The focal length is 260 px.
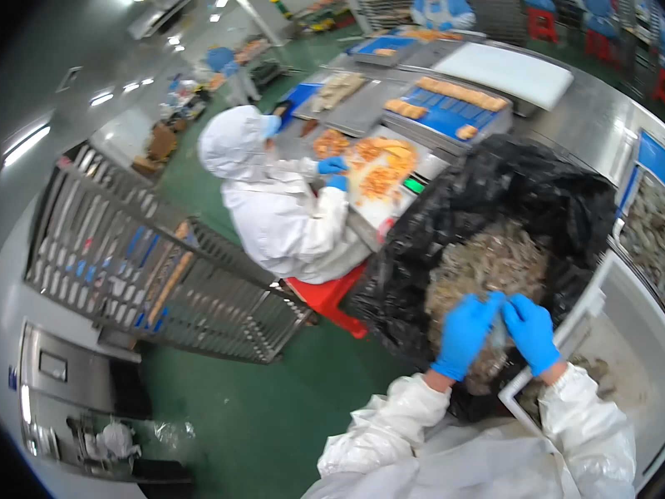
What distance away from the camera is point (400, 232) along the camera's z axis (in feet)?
1.939

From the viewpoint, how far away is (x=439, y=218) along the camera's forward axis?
0.585m

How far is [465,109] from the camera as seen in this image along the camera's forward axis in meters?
0.776

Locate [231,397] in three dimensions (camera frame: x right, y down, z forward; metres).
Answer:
(-0.956, 1.366, 1.955)

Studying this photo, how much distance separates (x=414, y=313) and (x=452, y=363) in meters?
0.223

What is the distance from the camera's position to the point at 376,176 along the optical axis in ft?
3.070

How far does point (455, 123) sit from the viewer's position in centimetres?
78.7

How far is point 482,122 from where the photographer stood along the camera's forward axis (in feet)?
2.337

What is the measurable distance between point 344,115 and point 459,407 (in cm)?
139.9

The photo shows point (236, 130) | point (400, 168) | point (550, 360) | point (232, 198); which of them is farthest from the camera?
point (400, 168)

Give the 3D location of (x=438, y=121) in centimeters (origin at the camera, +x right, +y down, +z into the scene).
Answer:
(40.4, -49.7, 83.4)

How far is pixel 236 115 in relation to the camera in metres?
0.588

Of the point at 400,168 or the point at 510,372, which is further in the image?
the point at 400,168

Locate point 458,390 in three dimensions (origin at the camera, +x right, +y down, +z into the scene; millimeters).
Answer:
(236, 274, 392)

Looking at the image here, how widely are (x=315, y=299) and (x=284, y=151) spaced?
2.849 ft

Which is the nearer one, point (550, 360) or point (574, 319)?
point (550, 360)

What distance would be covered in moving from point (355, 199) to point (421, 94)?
595 mm

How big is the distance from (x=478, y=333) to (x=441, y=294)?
0.248 metres

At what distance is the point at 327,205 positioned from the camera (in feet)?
2.885

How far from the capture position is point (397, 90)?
3.489 feet

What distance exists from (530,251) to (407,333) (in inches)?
15.13

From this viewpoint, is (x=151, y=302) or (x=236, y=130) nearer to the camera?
(x=236, y=130)

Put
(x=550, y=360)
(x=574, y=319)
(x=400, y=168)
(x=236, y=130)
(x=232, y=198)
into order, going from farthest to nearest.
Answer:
(x=400, y=168), (x=232, y=198), (x=236, y=130), (x=574, y=319), (x=550, y=360)
